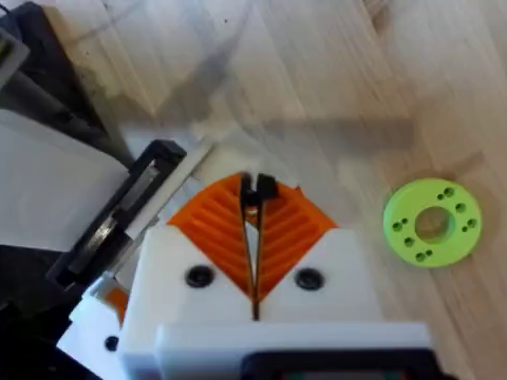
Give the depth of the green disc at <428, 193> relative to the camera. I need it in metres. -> 0.366 metres
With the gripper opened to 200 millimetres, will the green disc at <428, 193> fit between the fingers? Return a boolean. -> True
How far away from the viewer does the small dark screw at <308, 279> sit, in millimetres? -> 137 millimetres
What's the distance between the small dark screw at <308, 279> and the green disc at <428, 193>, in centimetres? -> 27.5 centimetres
